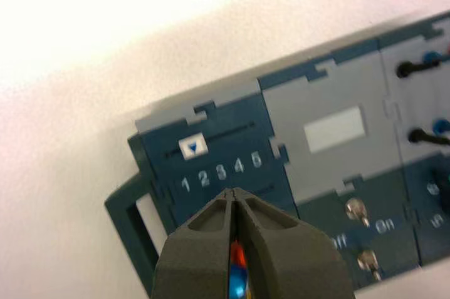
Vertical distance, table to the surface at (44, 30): 0 millimeters.
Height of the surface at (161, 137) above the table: 87 millimeters.
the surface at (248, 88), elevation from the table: 86 millimeters.
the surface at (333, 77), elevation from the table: 86 millimeters.
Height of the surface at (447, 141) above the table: 92 millimeters.
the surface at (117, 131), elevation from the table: 0 millimeters.
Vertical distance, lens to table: 296 millimeters.
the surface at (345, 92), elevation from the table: 86 millimeters.
